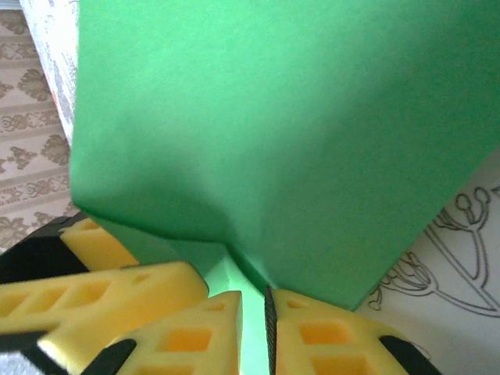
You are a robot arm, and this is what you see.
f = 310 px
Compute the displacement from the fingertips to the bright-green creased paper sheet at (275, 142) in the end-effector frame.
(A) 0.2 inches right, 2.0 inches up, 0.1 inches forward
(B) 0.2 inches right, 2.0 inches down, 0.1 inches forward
(A) 0.2 inches right, 2.0 inches up, 0.1 inches forward

